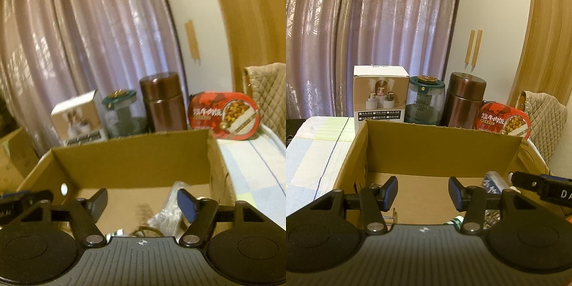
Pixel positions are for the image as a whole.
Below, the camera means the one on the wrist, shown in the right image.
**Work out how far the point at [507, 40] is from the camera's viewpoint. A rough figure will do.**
Approximately 22in.

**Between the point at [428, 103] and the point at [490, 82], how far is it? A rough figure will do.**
Roughly 18in.

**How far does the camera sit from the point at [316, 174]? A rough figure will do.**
Looks like 12in.

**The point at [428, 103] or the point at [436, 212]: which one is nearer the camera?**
Pretty sure it's the point at [436, 212].

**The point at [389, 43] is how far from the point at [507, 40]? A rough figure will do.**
They're about 33in apart.

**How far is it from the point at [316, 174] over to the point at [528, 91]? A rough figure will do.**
Around 29in, point to point.

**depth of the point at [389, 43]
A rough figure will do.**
Estimated at 41in.

